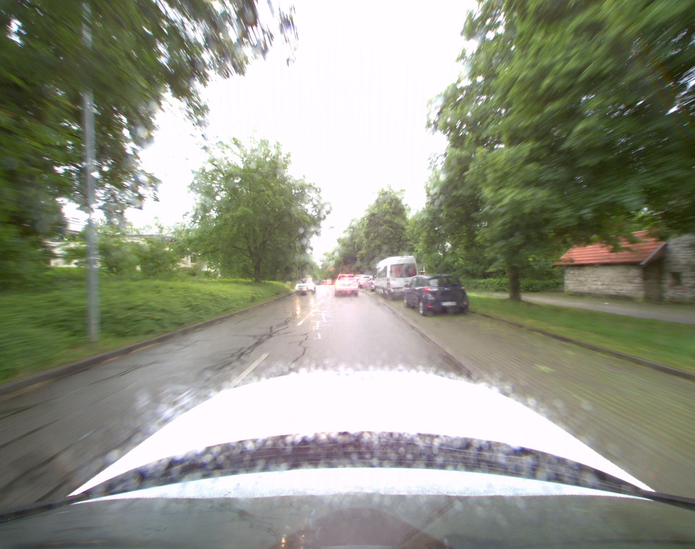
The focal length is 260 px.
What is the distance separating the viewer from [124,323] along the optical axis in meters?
6.92

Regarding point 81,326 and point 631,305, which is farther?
point 631,305

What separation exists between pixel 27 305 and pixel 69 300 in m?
0.71

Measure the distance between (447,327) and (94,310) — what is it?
869 cm

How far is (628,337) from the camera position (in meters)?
5.07

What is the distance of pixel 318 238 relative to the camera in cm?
2243

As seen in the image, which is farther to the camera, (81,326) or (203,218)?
(203,218)

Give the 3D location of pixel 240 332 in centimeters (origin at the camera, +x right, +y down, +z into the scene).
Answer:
(-335, 175, 780)

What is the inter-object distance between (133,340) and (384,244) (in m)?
33.1

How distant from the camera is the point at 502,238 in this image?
22.6ft

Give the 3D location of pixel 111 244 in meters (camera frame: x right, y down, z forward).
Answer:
(-13.23, -1.53, 14.27)

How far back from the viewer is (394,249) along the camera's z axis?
38459 mm

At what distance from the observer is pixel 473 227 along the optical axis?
43.7ft

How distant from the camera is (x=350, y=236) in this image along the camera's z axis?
6326 cm

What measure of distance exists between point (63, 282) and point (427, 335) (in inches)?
450

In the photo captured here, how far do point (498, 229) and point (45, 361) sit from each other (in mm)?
9971

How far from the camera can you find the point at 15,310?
5808mm

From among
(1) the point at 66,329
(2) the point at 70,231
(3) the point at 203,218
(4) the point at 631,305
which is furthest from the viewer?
(3) the point at 203,218

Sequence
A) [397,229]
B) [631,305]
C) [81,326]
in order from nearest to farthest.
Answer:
[81,326] → [631,305] → [397,229]

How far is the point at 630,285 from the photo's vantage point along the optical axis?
53.3ft

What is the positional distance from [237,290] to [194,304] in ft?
14.6

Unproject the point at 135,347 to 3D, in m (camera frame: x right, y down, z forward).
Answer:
(-5.23, 1.78, 6.27)

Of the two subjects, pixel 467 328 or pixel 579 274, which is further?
pixel 579 274
